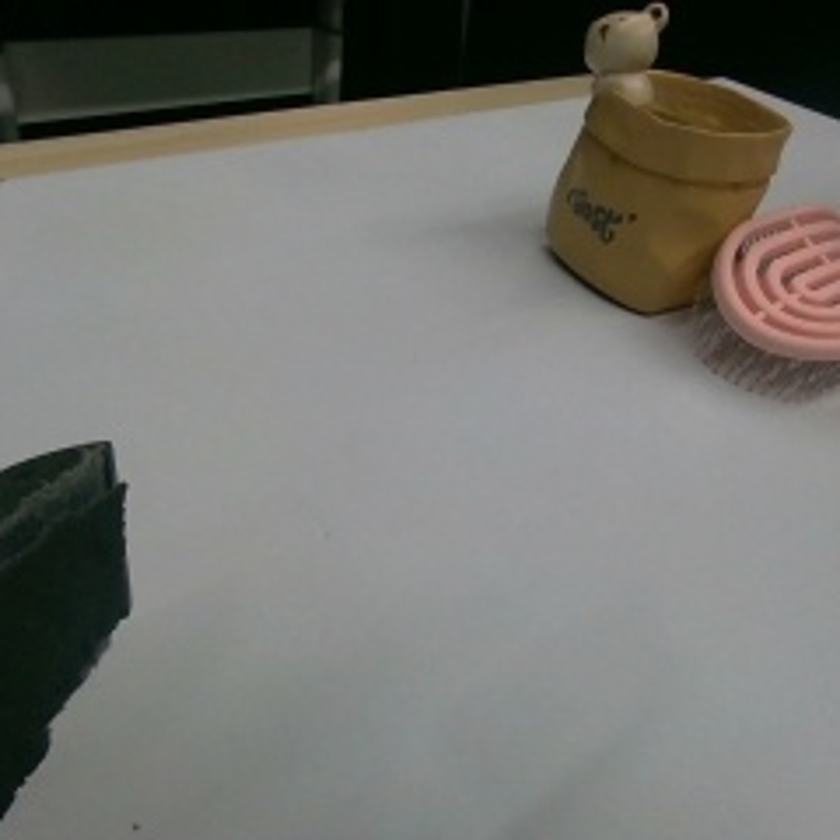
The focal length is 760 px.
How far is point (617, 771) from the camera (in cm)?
16.5
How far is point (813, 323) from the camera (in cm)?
27.5
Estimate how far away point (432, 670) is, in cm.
17.9
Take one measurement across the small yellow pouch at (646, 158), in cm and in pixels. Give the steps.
Real size ≈ 9.9 cm
Endpoints: (571, 269), (701, 78)
Apparent size = √((701 − 571)² + (269 − 78)²) = 231 px
